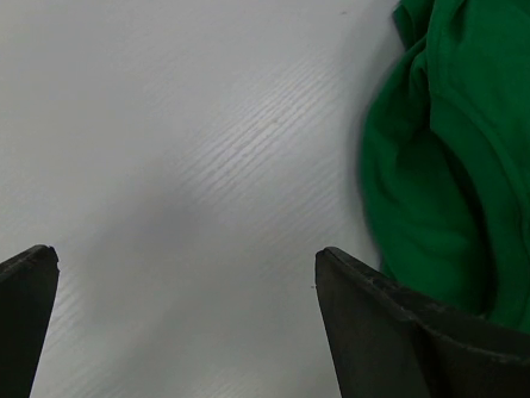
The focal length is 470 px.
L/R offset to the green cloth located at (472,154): 166 mm right
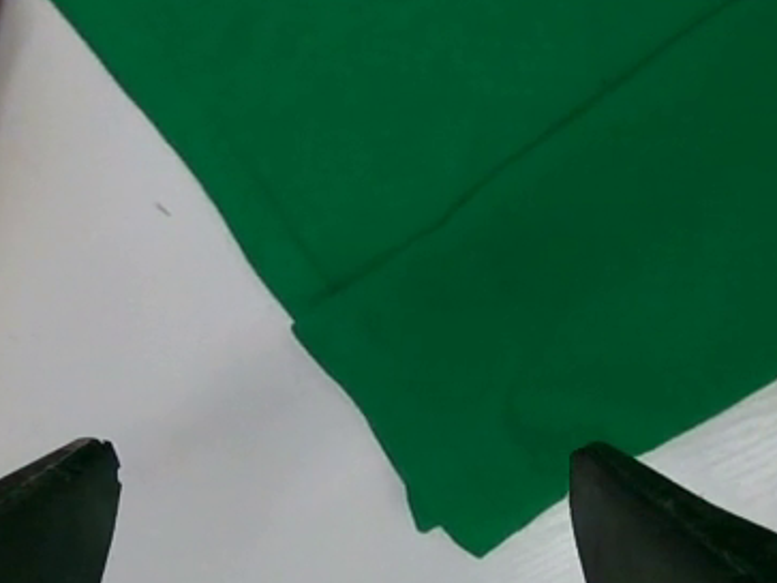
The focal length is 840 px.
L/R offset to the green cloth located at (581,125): 69 mm right
